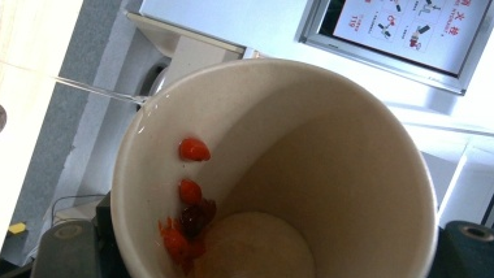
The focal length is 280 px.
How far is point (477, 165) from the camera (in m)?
1.699
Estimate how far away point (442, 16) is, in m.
1.350
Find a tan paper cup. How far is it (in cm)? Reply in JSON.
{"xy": [315, 163], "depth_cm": 11.4}
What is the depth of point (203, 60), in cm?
146.4
